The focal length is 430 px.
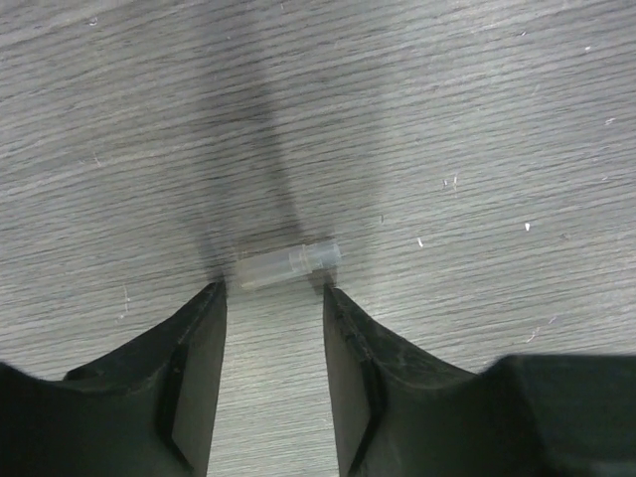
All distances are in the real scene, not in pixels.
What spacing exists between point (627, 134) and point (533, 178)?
0.087 feet

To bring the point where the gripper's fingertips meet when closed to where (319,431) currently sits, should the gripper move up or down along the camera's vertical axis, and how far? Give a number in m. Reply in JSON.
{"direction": "down", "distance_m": 0.073}

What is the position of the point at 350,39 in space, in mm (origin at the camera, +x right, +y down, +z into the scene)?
(8, -49, 106)

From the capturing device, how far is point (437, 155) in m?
0.13

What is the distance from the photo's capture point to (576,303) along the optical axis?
16.8cm

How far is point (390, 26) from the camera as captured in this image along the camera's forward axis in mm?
105

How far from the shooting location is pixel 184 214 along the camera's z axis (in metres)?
0.13

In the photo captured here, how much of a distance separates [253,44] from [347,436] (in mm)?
94

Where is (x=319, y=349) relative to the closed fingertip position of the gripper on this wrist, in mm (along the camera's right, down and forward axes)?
(16, 25, 21)

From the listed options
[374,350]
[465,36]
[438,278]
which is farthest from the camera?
[438,278]

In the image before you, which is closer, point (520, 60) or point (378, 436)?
point (378, 436)

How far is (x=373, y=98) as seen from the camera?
4.54 inches

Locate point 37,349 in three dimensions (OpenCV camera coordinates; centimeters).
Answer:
(-10.8, 4.3, 15.5)

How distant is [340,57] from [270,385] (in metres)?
0.13

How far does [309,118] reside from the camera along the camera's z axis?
0.381 feet

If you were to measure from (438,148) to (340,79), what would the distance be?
35 mm

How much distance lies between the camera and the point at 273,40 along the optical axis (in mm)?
104

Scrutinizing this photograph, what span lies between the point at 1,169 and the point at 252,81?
76 mm

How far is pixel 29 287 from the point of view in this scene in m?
0.14

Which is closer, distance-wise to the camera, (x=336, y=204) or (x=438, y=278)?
(x=336, y=204)

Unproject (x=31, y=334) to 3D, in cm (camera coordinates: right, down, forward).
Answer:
(-10.7, 3.6, 15.0)

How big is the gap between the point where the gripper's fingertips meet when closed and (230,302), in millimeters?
16

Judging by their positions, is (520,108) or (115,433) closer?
(115,433)

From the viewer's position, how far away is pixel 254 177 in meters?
0.12

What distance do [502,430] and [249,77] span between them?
0.319ft

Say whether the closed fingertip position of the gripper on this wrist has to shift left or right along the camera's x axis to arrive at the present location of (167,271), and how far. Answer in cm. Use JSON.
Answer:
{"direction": "left", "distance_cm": 3.5}

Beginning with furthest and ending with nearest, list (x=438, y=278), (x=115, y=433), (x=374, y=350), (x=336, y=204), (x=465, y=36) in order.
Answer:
(x=438, y=278), (x=336, y=204), (x=465, y=36), (x=374, y=350), (x=115, y=433)
